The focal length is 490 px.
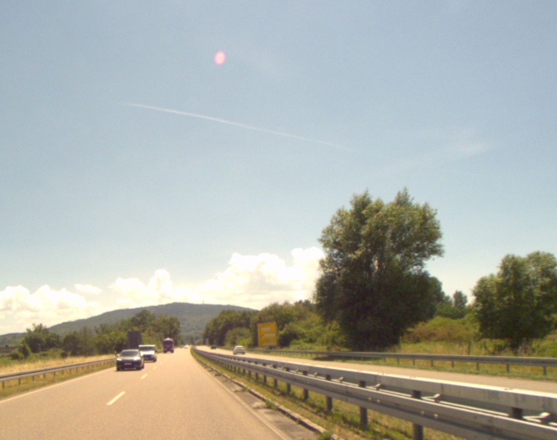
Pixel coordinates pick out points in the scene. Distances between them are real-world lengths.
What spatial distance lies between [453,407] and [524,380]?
16074mm

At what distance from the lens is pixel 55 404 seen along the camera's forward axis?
1312 cm

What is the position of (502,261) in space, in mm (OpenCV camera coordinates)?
(22532, 4932, 57213)

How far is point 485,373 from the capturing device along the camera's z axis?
74.1ft

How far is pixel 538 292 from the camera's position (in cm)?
5592

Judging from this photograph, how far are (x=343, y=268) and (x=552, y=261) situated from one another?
22935 millimetres

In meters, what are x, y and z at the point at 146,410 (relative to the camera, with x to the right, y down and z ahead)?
(-3.36, 4.83, 11.62)

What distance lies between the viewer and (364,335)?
143ft

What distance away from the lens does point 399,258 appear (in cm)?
4245

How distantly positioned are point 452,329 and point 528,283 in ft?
93.9

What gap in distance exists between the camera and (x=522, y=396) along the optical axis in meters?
14.8

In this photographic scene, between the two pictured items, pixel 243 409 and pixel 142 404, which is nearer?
pixel 243 409

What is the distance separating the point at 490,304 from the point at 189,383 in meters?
43.8

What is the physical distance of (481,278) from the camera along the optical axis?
198 ft

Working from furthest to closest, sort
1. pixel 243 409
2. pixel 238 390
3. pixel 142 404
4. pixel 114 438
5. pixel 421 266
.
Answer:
pixel 421 266 → pixel 238 390 → pixel 142 404 → pixel 243 409 → pixel 114 438

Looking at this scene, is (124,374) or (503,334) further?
(503,334)

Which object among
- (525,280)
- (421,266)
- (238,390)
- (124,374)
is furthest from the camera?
(525,280)

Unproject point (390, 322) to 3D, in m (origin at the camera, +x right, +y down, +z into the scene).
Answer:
(9.30, 8.79, 43.45)

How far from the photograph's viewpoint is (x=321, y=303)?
4963cm

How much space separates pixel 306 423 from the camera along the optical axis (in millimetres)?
9317

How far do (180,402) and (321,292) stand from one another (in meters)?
36.2

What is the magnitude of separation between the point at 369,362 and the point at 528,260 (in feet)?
91.8

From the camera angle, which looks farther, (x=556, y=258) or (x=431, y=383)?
(x=556, y=258)
